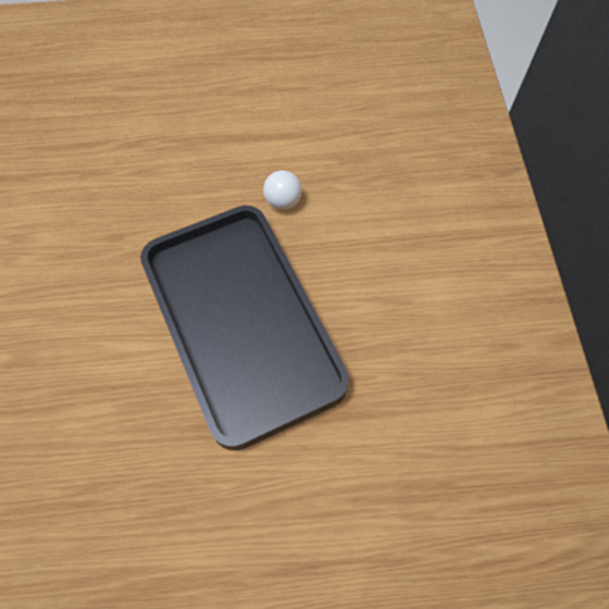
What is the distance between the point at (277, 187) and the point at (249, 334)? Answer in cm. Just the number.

16.5

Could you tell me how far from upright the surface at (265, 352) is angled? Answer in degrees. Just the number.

90

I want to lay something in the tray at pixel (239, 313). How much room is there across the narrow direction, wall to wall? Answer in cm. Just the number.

12.7

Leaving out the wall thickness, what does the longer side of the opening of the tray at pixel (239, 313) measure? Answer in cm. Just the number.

22.8

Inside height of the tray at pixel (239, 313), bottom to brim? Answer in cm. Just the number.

1.7

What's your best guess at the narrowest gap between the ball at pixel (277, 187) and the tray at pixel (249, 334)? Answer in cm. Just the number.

1.6

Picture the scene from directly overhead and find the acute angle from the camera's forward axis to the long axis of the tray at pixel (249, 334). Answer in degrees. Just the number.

25

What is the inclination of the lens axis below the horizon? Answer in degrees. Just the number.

65

